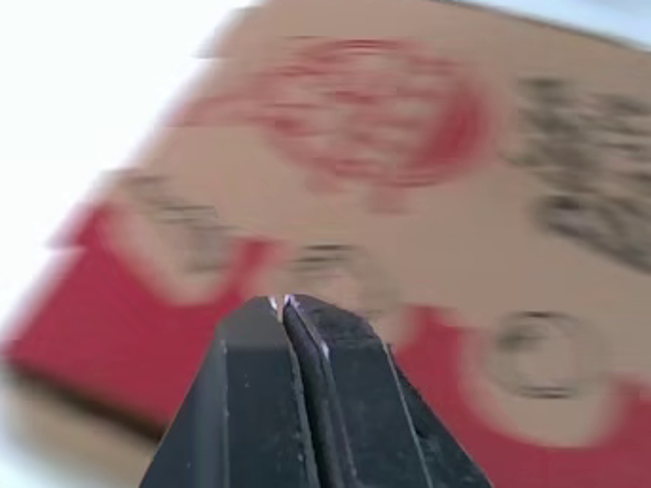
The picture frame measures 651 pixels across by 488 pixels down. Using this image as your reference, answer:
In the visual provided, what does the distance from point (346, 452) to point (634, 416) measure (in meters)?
0.093

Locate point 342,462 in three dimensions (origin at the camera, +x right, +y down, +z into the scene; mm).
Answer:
(1, 18, 63)

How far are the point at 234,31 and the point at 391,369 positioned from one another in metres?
0.174

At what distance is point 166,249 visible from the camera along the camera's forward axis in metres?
0.167

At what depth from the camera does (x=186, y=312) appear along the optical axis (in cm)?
15.5

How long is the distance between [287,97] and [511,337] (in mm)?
91

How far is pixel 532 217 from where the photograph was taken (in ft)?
0.568

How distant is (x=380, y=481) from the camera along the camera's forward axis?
0.062 meters

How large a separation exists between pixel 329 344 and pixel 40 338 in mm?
97

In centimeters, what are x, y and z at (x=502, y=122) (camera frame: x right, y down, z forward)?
(4.3, -3.0, 19.7)

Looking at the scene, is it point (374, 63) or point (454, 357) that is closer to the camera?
point (454, 357)

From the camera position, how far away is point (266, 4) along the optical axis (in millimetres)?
236

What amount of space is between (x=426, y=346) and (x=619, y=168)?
0.237 feet

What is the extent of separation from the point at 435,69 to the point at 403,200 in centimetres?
5.3

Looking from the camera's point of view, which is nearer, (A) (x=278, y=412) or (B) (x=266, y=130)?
(A) (x=278, y=412)

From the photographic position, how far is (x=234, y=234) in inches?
6.66

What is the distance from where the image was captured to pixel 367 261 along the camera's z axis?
0.164 meters

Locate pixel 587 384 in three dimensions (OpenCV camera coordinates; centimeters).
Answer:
(4.7, 2.5, 14.4)

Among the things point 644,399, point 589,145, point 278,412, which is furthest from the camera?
point 589,145

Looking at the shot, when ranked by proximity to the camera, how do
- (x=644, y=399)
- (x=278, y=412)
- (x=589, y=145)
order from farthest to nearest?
1. (x=589, y=145)
2. (x=644, y=399)
3. (x=278, y=412)

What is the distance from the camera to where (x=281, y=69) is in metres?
0.212

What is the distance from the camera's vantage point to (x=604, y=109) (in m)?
0.200
